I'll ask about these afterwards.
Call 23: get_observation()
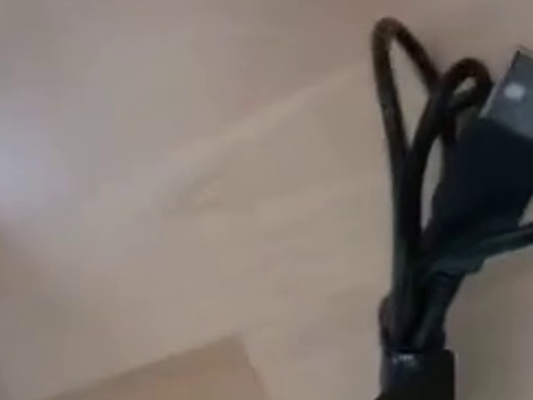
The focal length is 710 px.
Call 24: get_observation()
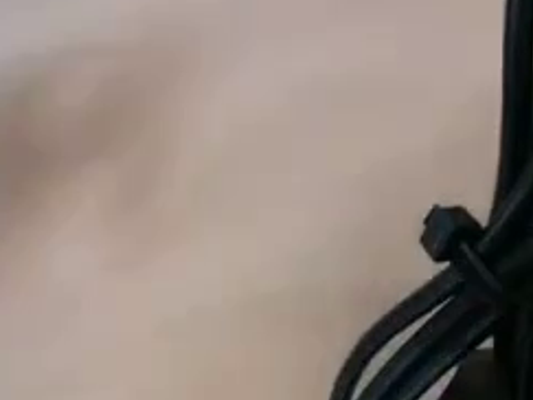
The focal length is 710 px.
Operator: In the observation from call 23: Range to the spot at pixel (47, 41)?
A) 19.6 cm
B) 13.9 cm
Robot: A)
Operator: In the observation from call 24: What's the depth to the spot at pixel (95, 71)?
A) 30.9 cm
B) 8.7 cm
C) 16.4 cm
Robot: C)
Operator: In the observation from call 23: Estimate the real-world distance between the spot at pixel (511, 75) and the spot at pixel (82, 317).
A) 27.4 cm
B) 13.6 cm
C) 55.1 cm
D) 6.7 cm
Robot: B)
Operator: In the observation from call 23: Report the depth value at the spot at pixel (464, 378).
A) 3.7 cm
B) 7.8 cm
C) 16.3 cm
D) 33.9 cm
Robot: C)
